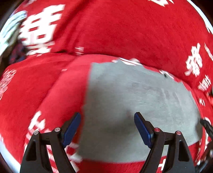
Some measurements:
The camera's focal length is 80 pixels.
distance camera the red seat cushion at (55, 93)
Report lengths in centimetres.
about 19.1 centimetres
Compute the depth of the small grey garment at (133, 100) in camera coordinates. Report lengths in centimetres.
about 18.1 centimetres
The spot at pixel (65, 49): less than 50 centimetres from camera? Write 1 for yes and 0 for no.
1
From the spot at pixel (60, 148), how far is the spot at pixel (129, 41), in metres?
about 0.330 metres
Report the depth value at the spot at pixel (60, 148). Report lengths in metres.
about 0.045 metres
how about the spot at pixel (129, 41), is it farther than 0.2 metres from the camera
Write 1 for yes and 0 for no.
1
